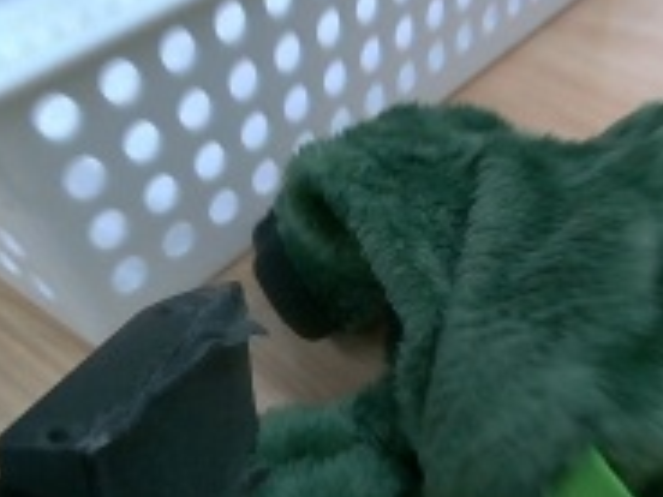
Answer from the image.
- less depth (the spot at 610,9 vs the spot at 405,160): spot at 405,160
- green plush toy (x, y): 592,325
